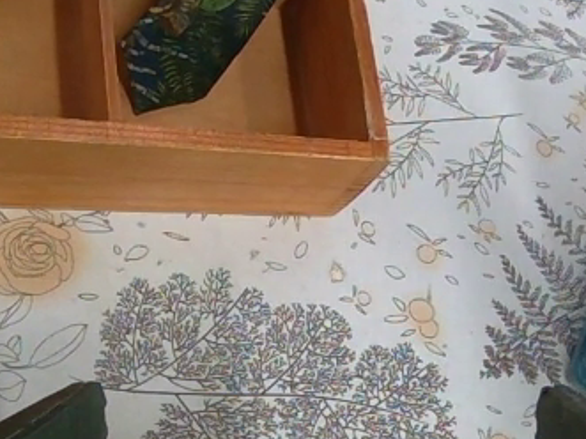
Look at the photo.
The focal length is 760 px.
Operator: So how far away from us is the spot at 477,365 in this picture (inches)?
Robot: 11.4
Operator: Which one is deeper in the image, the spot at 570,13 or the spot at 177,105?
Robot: spot at 570,13
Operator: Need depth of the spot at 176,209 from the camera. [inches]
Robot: 10.5
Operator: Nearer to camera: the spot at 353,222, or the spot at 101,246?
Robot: spot at 101,246
